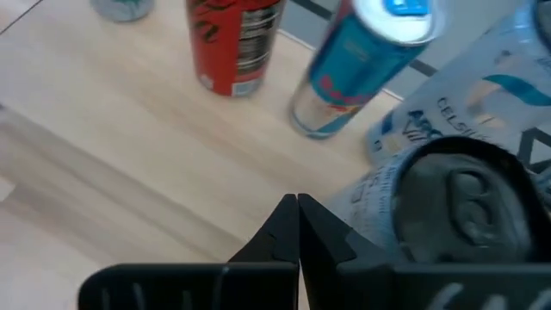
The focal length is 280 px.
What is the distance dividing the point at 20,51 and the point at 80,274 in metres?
0.198

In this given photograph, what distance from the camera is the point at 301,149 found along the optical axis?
0.254 m

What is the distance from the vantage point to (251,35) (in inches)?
6.97

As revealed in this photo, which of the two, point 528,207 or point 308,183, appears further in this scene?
point 308,183

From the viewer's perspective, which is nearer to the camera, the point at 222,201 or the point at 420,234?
the point at 420,234

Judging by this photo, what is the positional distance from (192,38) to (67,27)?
141 millimetres

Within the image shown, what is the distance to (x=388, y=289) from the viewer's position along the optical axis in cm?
3.8

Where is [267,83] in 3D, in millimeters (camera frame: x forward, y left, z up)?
(268, 6, 70)

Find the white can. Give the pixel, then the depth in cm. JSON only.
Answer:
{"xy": [448, 207], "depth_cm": 10.3}

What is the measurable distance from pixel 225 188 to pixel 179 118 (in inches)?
2.93

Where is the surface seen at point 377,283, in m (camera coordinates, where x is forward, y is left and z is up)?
(0.042, -0.016, -0.019)

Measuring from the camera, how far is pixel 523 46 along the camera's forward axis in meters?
0.121

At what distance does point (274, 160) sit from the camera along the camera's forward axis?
24.6 centimetres

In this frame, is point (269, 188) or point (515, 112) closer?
point (515, 112)

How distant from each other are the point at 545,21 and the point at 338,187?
166 mm

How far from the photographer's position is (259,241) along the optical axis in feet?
0.221

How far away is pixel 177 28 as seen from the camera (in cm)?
27.0

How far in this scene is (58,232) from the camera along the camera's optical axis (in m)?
0.239
